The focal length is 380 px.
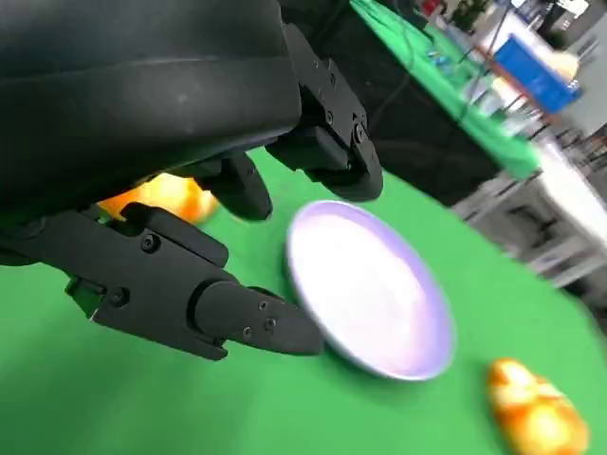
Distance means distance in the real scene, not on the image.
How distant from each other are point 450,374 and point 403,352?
64 millimetres

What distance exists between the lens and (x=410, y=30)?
1.037m

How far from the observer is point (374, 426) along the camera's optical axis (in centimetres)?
27.8

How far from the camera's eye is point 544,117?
3.279 feet

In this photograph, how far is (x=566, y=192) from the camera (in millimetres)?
1202

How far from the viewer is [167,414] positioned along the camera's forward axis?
20.7 cm

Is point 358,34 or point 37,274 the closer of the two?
point 37,274

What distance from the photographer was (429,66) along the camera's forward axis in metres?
0.908

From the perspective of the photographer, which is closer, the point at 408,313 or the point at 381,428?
the point at 381,428

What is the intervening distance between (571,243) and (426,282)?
1.052m

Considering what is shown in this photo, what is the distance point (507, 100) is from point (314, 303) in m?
0.974

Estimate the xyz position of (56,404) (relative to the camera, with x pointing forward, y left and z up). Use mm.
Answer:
(182, 125, -87)

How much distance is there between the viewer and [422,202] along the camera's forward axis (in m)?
0.604

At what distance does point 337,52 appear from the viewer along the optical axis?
0.914m

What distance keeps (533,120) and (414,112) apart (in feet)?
1.485

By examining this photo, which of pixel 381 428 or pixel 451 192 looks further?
pixel 451 192

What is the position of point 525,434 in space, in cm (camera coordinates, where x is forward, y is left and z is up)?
(33.5, -19.7, -18.8)

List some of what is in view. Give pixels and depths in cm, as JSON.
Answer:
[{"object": "plate", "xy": [380, 303], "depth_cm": 37.4}]
